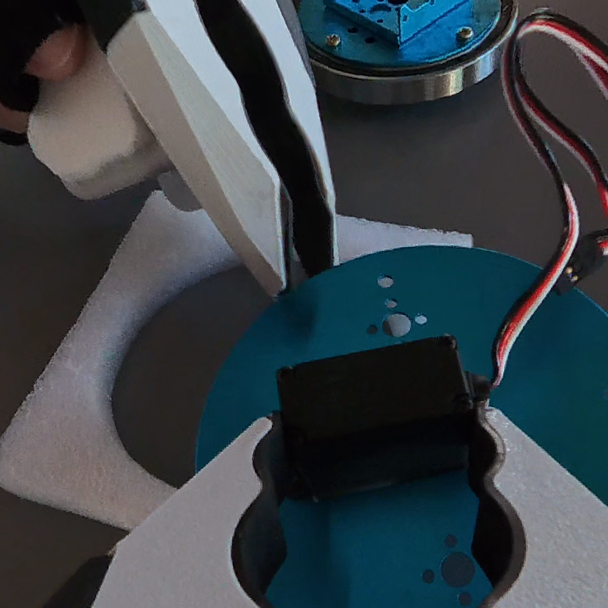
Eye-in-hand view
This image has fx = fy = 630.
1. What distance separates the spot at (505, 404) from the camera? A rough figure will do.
16 centimeters.
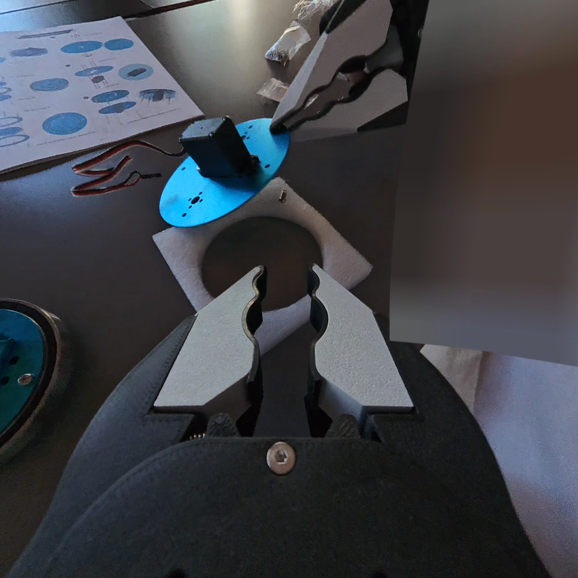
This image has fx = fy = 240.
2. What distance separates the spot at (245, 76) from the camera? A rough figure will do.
31 centimeters.
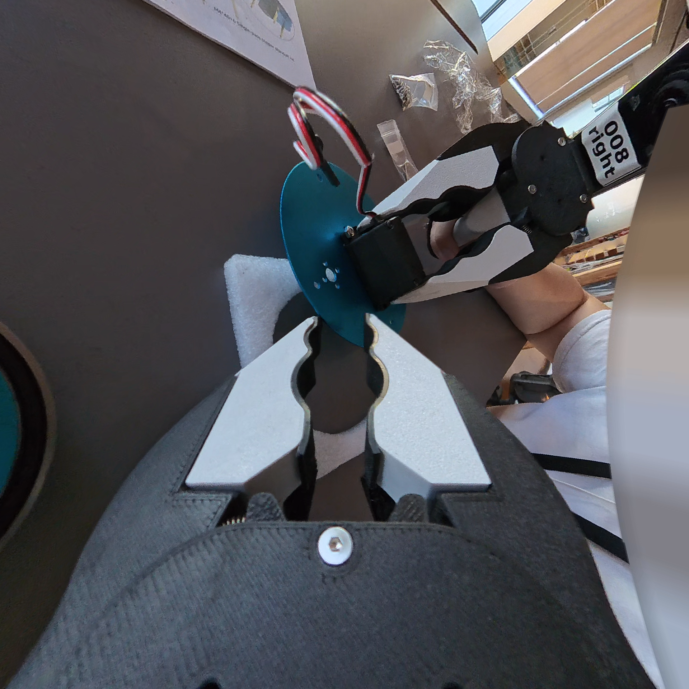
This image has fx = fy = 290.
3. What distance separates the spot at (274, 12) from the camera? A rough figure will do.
21 centimeters.
